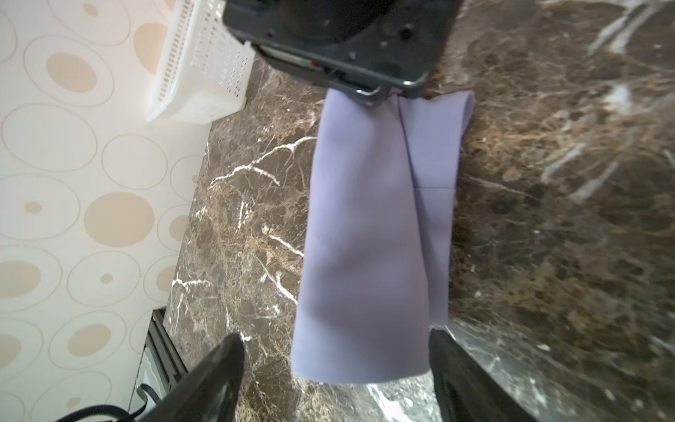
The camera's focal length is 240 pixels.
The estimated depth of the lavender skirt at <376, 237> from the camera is 0.126 m.
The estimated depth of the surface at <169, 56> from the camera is 0.496 m.
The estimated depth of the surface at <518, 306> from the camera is 0.127 m.
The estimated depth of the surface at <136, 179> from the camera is 0.486 m.
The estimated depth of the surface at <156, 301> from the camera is 0.534 m.
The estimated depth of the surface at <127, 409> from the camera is 0.517 m.
